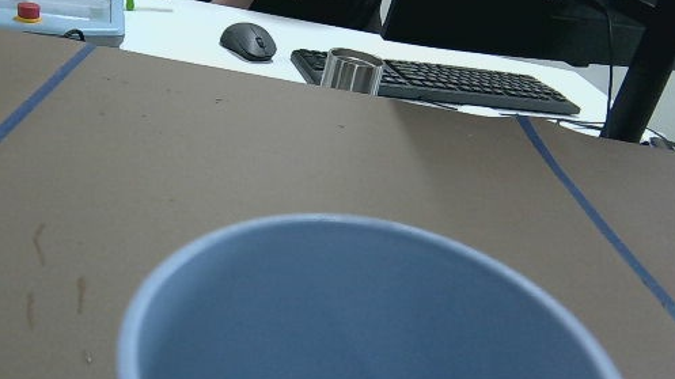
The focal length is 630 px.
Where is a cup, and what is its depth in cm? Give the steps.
Location: (351, 69)
Edge pixels: (324, 65), (381, 75)
Size in pixels = sqrt((381 - 324)^2 + (75 - 65)^2) = 58 px
True size ≈ 5.5 cm
Depth = focal length * true size / size in pixels = 630 * 5.5 / 58 = 59.7 cm
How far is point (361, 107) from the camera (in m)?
0.55
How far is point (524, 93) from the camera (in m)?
1.00
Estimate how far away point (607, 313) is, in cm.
33.6
